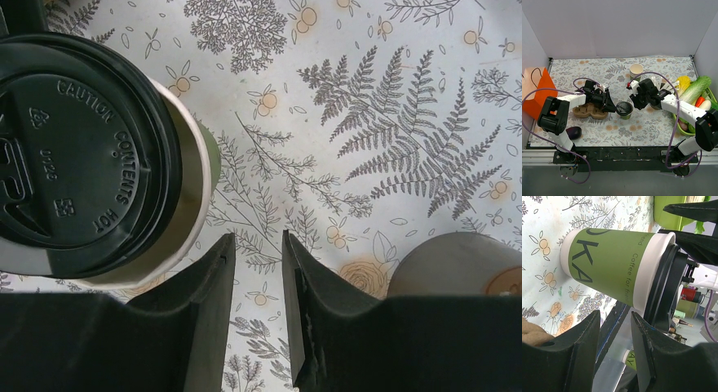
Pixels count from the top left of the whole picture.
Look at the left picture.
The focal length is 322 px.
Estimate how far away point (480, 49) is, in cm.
21.3
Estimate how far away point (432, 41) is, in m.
0.213
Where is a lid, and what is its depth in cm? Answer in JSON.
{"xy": [77, 155], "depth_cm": 10.6}
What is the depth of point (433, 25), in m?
0.211
